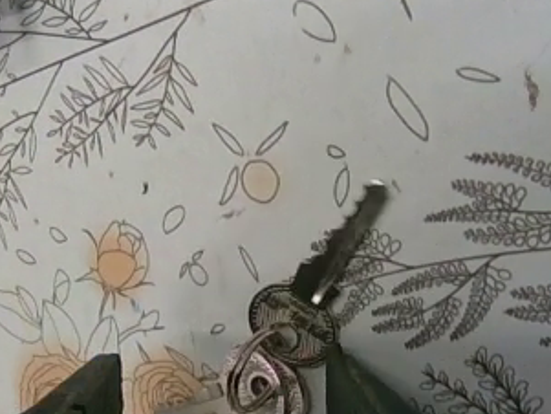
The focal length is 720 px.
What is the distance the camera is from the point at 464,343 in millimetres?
136

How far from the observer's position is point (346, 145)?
0.14 m

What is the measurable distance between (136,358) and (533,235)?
102 millimetres

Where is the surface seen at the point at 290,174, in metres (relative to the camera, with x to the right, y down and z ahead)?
(0.003, -0.006, 0.149)

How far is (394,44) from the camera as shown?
0.13m

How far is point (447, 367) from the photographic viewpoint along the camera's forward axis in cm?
13.9

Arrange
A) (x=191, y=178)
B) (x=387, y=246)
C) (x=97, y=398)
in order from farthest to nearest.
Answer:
(x=191, y=178), (x=387, y=246), (x=97, y=398)

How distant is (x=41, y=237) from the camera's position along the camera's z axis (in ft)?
0.62

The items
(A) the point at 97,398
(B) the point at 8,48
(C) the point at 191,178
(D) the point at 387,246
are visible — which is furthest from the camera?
(B) the point at 8,48

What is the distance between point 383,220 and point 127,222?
66 mm

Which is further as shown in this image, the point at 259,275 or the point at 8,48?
the point at 8,48

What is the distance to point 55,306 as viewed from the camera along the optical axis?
19.2 centimetres

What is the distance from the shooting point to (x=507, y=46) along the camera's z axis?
0.12 m

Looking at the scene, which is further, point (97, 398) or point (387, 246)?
point (387, 246)

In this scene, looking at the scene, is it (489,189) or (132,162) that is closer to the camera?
(489,189)

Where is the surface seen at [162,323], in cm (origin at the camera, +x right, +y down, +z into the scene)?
(-2.8, 2.9, 17.4)

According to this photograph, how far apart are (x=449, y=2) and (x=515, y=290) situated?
0.05 m

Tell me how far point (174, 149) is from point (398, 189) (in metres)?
0.05

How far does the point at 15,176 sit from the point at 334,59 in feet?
0.32

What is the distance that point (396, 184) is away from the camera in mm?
138

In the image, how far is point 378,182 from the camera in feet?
0.46

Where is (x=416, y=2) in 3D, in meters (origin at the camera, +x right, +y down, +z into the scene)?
(0.024, -0.035, 0.131)

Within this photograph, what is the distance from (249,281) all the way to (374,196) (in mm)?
35
